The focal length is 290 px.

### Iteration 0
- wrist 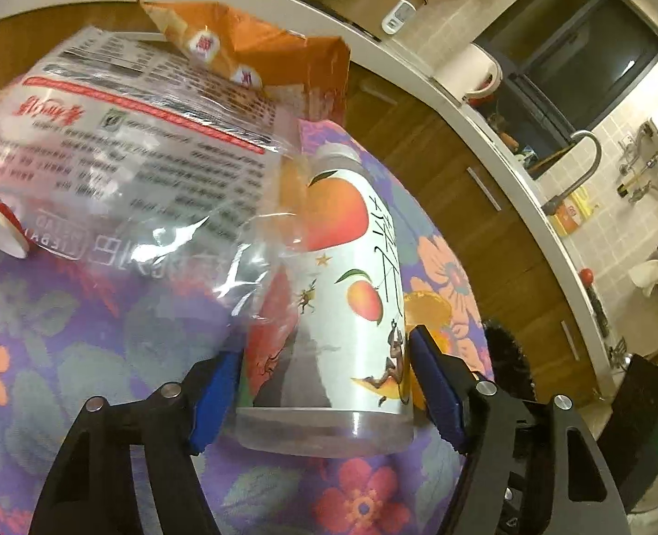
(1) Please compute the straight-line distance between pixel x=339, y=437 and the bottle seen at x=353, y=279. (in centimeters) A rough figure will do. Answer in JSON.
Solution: {"result_cm": 5}

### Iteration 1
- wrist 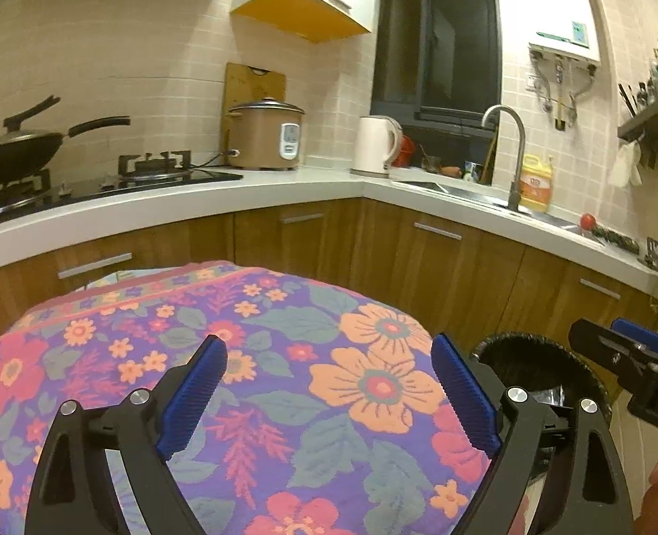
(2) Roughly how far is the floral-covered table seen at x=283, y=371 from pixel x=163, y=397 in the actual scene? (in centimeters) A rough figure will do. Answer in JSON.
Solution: {"result_cm": 19}
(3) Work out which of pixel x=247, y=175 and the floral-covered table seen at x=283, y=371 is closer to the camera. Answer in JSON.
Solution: {"result": "floral-covered table seen at x=283, y=371"}
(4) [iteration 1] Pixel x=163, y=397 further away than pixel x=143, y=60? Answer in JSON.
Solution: {"result": false}
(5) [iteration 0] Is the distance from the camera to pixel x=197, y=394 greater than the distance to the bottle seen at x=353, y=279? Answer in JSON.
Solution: {"result": false}
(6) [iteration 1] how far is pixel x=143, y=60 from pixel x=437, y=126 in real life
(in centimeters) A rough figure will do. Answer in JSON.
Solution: {"result_cm": 132}
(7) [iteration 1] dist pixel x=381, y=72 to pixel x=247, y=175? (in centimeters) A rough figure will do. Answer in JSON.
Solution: {"result_cm": 118}
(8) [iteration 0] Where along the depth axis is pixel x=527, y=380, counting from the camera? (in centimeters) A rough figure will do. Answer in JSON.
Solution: {"result_cm": 43}
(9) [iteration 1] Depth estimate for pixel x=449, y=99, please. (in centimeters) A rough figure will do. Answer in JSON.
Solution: {"result_cm": 113}
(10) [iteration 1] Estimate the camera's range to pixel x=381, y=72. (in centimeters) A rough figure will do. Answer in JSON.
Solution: {"result_cm": 133}
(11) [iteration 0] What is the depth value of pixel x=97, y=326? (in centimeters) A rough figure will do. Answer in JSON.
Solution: {"result_cm": 10}
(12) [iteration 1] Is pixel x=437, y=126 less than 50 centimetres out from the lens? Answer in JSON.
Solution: {"result": false}
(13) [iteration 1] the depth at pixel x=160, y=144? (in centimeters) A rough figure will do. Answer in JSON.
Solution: {"result_cm": 83}
